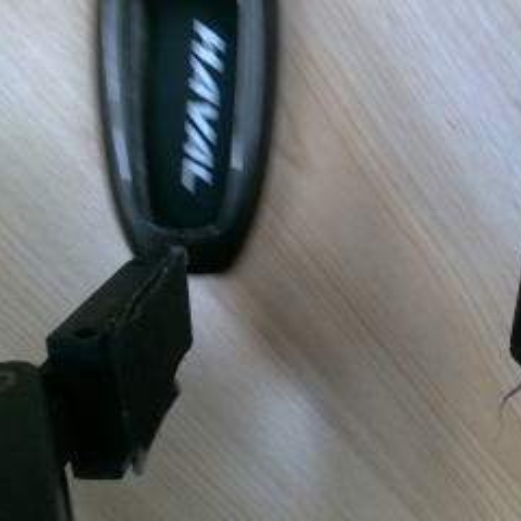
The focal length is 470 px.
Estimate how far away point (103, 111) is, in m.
0.109
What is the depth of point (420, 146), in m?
0.129
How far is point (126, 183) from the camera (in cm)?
11.3
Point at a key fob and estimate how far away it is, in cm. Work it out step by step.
Pixel: (187, 48)
Edges: (105, 136), (268, 136)
Size in the image = 268 - 105 = 163 px
Physical size ≈ 3.8 cm
Distance from the camera = focal length * physical size / size in the image = 470 * 3.8 / 163 = 11.0 cm
